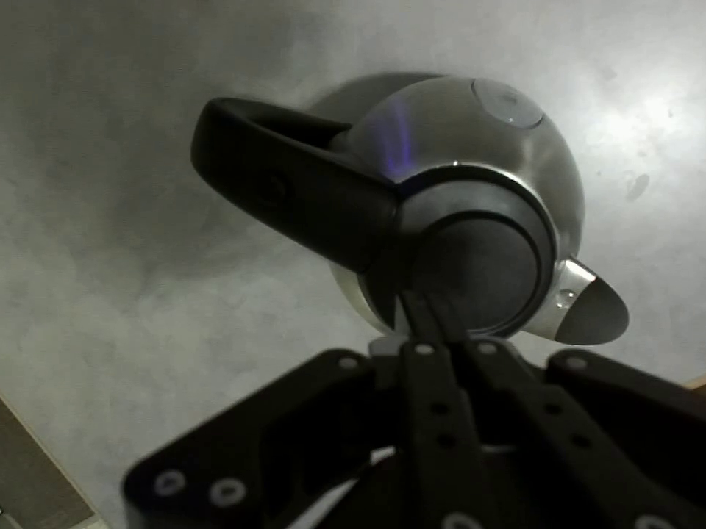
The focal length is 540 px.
| the spot at (529, 117) camera distance | 26.3 centimeters |
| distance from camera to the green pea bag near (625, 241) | Not visible |
| estimated depth of the black looped handle near (292, 184) | 22.9 centimeters |
| the spot at (649, 170) depth | 41.4 centimeters |
